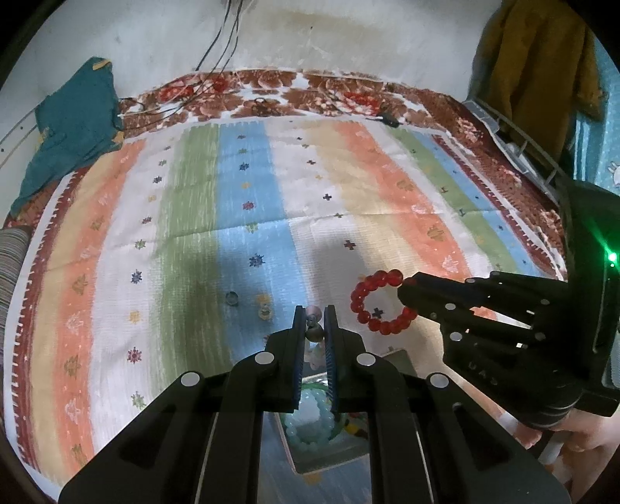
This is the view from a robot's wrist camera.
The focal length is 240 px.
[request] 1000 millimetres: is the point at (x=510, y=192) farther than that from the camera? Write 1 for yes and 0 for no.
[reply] 0
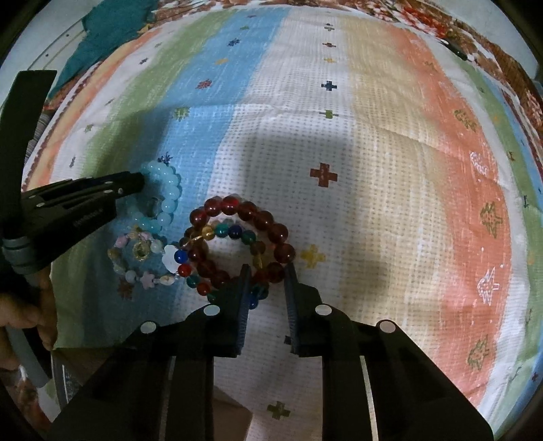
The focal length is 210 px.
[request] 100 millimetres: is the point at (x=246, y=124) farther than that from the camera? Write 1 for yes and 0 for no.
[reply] 1
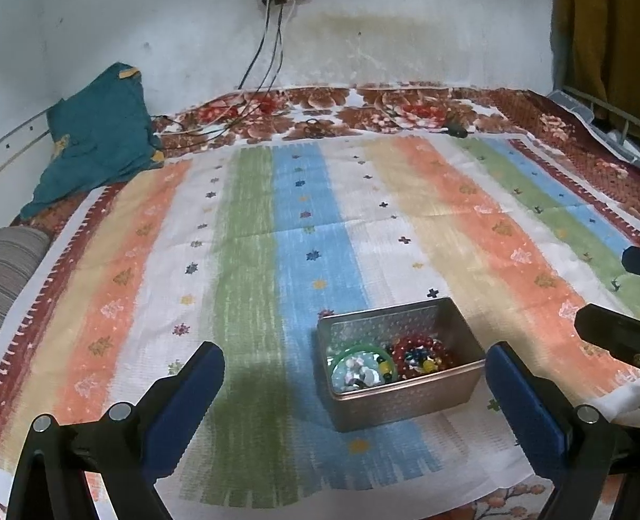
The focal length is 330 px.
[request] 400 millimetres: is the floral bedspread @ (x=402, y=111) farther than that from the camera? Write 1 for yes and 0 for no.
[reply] 1
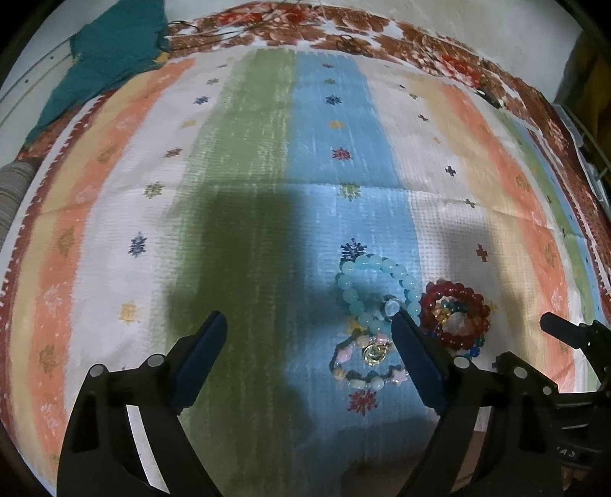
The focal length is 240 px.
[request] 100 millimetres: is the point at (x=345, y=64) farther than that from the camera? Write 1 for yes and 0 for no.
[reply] 1
